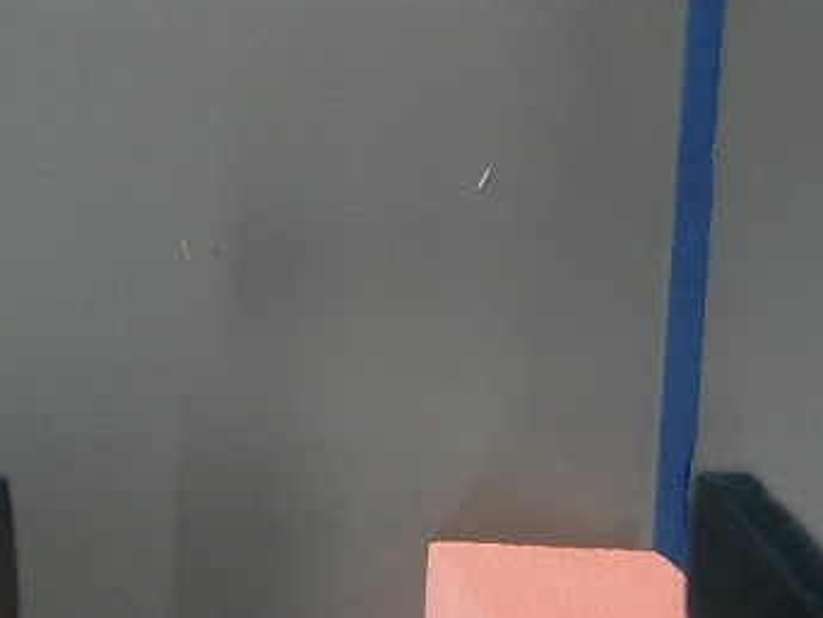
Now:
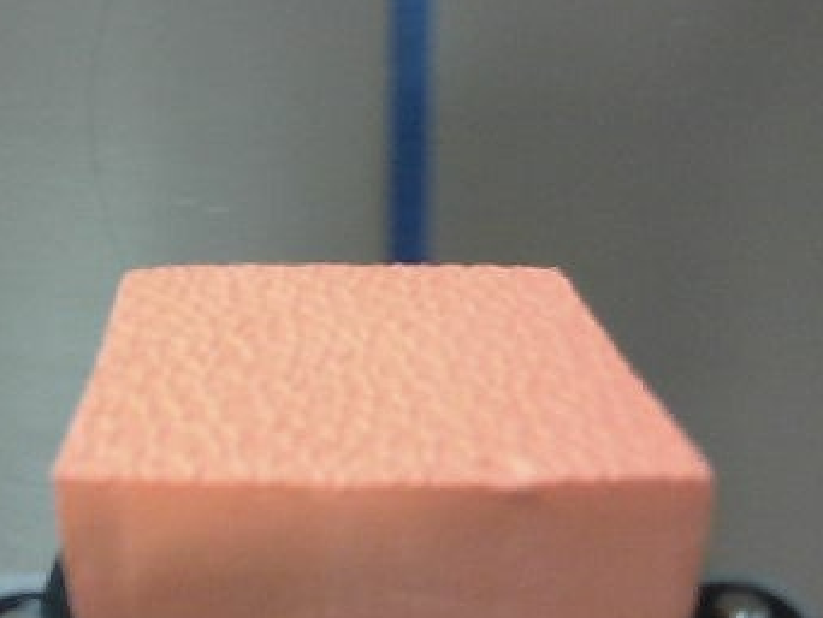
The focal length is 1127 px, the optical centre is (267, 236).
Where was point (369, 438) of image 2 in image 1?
moved
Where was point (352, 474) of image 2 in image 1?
moved
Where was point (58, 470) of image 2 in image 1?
moved
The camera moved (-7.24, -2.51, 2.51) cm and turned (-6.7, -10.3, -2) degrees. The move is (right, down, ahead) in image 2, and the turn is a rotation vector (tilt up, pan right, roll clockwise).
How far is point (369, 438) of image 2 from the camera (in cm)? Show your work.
In image 1: it moved, so can't triangulate
Estimated depth: about 10.4 cm
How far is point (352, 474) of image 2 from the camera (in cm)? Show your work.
In image 1: it moved, so can't triangulate
Estimated depth: about 9.7 cm
